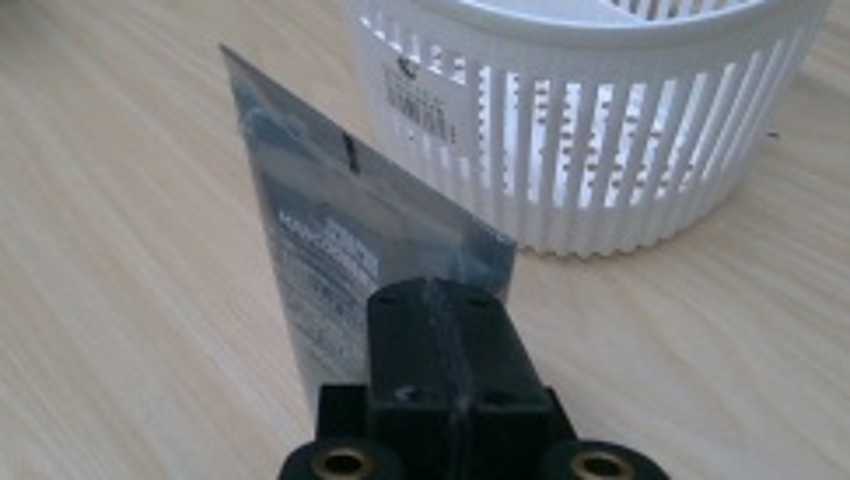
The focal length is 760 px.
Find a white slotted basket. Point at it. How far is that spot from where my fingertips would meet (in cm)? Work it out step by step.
Where the fingertips would meet: pixel (412, 328), depth ≈ 11.2 cm
White slotted basket: pixel (585, 1), depth ≈ 29.9 cm
Ahead = object depth - fingertip depth = 29.9 - 11.2 = 18.7 cm
Right of the fingertips ≈ 8.3 cm
Down from the fingertips ≈ -11.8 cm
Distance = sqrt(ahead^2 + right^2 + down^2) = sqrt(18.7^2 + 8.3^2 + (-11.8)^2) = 23.6 cm
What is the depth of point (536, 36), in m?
0.186
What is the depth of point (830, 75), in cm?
30.0
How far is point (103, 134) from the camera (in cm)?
33.1
